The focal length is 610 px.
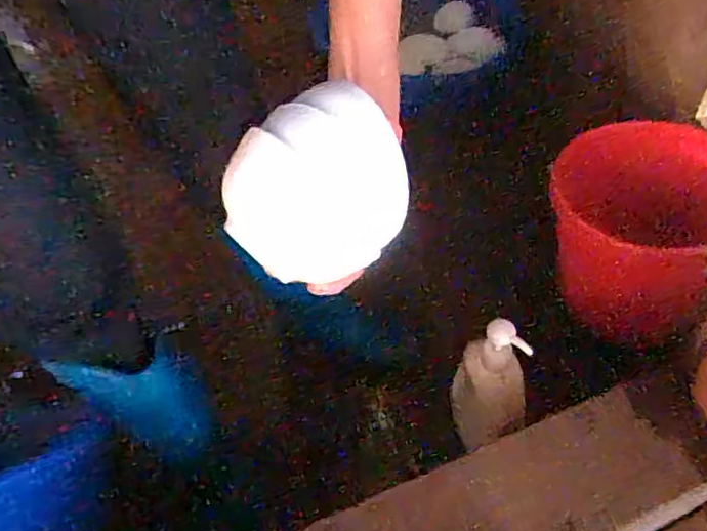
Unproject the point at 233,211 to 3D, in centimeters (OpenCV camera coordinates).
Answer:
(-7.3, -3.2, 40.7)

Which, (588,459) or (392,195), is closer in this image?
(392,195)

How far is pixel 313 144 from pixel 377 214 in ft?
0.187

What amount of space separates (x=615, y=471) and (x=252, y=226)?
1.418 feet

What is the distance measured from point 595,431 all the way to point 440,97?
42.4cm

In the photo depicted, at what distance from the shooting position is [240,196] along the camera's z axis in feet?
1.321

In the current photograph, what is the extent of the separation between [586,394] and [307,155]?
0.403 meters

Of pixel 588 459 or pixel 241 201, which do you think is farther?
pixel 588 459

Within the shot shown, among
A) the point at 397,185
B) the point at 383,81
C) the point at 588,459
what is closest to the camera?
the point at 397,185

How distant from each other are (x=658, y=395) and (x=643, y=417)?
29mm

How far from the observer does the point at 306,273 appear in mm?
415

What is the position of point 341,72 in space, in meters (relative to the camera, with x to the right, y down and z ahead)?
(-0.006, -0.139, 0.463)

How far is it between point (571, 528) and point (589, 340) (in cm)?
19.9

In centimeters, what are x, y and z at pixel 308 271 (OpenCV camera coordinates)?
(-2.8, 0.5, 41.4)

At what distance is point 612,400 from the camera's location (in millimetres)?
580

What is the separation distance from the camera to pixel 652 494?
1.756 ft

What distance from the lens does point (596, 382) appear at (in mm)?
598

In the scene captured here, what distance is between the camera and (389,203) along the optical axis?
1.281ft

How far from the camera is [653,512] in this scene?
53.4 cm

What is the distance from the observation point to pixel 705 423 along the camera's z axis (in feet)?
1.597

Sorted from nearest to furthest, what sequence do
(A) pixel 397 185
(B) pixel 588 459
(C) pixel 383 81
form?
(A) pixel 397 185 → (C) pixel 383 81 → (B) pixel 588 459

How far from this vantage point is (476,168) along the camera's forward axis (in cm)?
72.7
